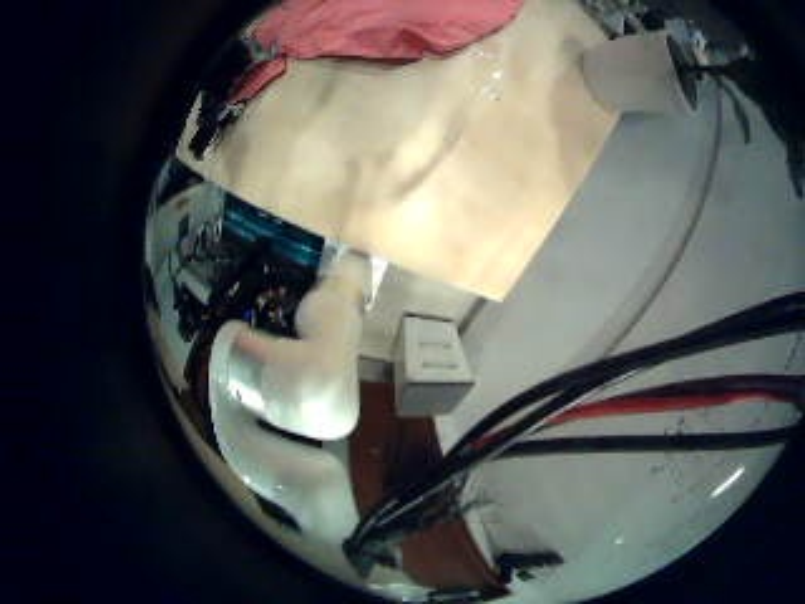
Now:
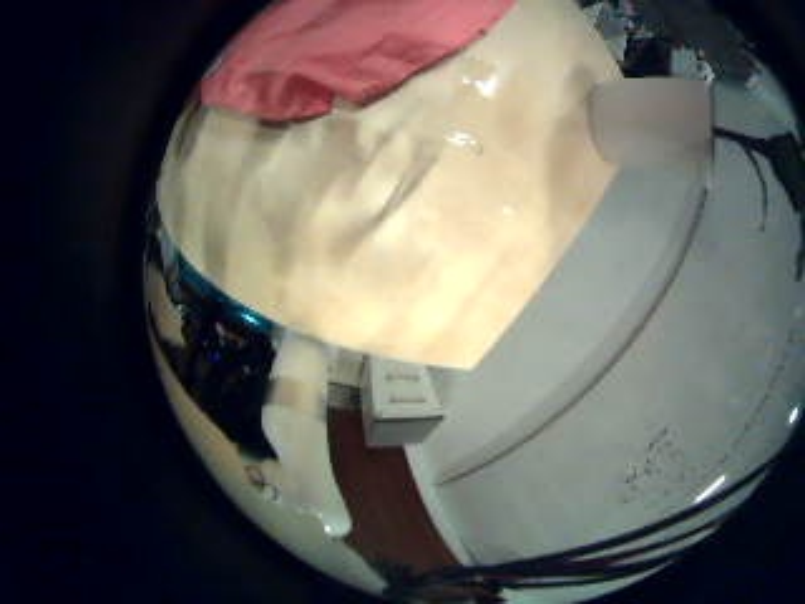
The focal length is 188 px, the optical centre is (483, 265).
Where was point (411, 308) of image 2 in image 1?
[449, 223]
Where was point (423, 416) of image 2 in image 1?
[454, 381]
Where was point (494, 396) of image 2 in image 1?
[523, 358]
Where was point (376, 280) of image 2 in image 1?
[422, 194]
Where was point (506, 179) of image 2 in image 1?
[521, 118]
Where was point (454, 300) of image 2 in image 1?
[484, 219]
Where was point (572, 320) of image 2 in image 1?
[598, 276]
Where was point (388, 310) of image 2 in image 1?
[430, 224]
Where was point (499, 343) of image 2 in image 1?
[527, 305]
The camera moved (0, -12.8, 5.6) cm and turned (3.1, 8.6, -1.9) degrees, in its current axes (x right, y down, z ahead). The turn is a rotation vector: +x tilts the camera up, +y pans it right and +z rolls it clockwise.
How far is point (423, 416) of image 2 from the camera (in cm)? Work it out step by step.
In image 1: (454, 381)
Lens distortion: too large to triangulate
Depth ≈ 82.0 cm
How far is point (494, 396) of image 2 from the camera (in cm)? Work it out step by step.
In image 1: (523, 358)
Lens distortion: too large to triangulate
Depth ≈ 81.0 cm
